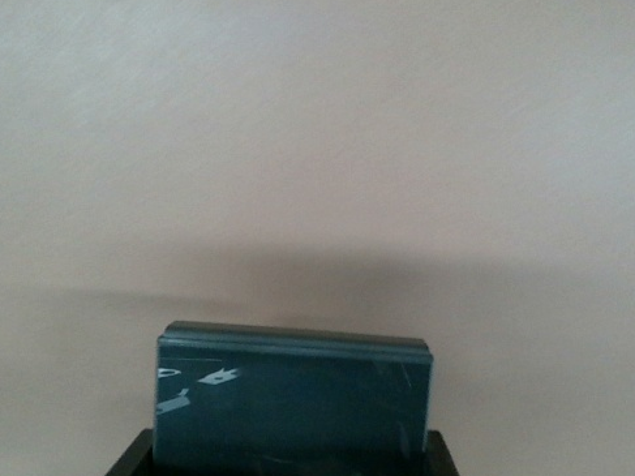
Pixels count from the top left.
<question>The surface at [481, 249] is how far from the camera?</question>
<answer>0.226m</answer>
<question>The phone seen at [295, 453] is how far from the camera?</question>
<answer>0.133m</answer>
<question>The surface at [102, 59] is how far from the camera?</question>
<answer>0.196m</answer>
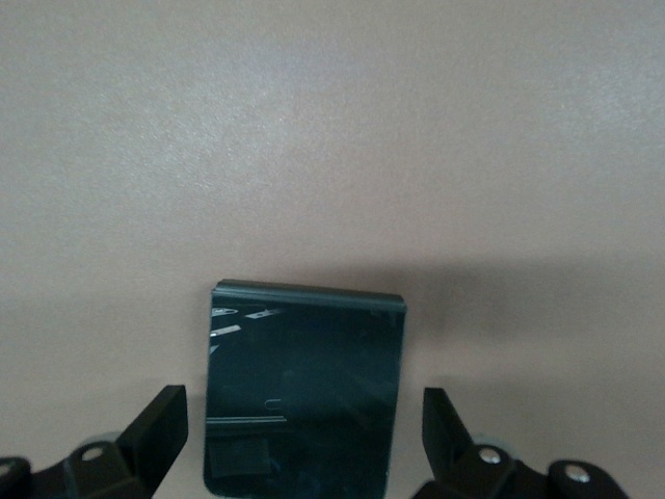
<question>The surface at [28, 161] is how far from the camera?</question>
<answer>0.161m</answer>
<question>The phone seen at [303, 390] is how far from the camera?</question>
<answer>0.153m</answer>
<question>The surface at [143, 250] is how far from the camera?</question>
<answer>0.164m</answer>
